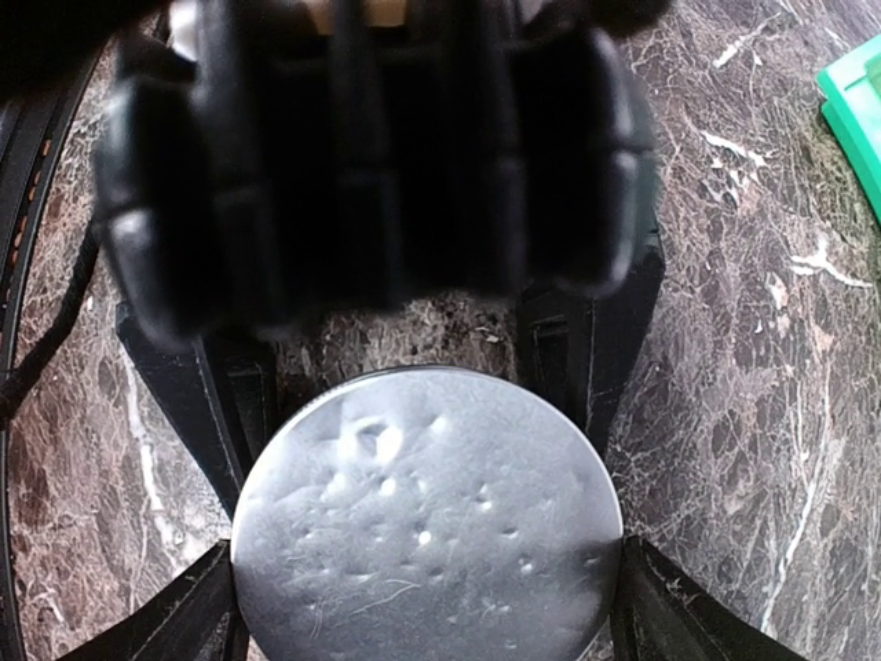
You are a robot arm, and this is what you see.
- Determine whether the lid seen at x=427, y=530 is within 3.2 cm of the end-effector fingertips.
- yes
